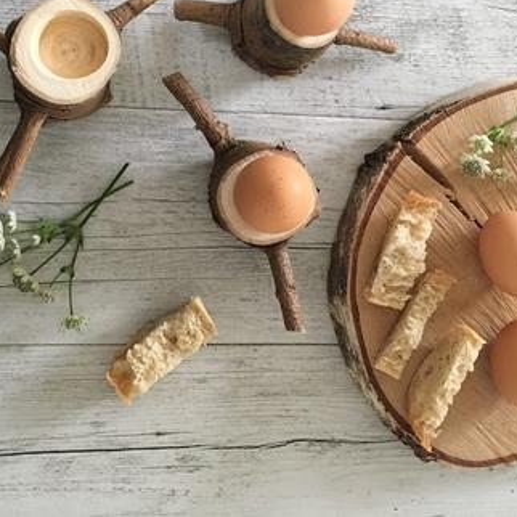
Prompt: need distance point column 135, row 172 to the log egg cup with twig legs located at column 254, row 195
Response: approx. 0.120 metres

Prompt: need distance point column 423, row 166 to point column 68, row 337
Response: approx. 0.253 metres

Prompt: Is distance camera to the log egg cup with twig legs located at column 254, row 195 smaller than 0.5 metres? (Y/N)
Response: N

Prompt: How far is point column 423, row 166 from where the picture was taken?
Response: approx. 1.037 metres

